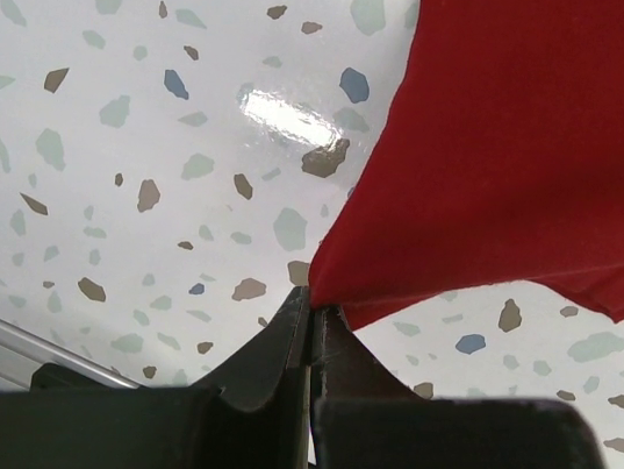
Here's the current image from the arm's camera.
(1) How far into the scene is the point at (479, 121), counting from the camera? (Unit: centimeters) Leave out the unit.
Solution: 19.2
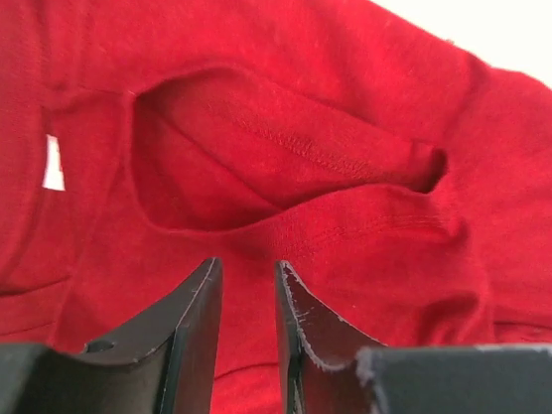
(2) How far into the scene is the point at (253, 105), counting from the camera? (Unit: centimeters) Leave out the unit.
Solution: 18.4
